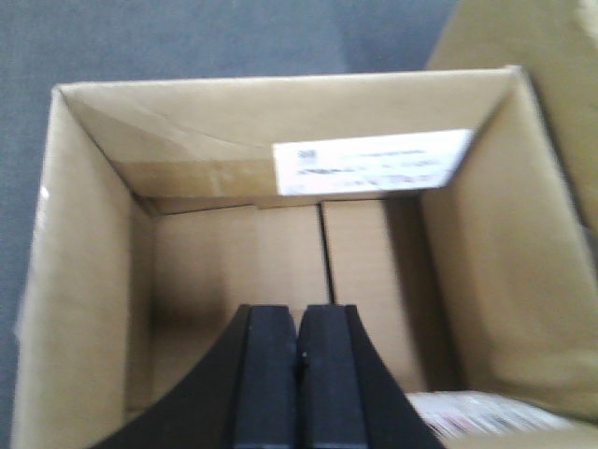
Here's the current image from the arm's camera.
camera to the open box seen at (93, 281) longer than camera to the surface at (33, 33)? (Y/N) N.
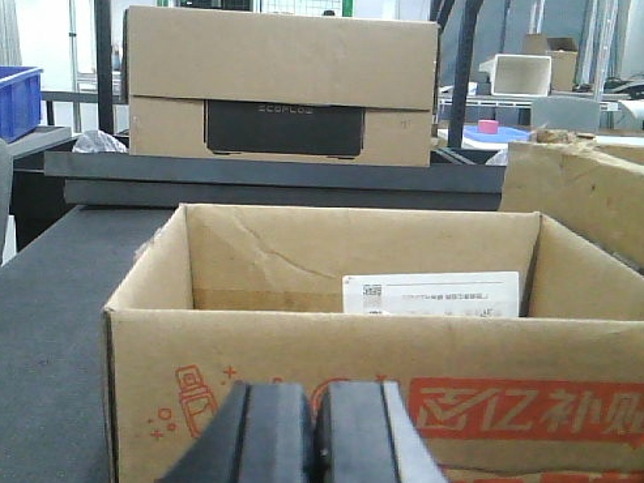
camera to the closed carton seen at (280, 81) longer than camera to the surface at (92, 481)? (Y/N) Y.
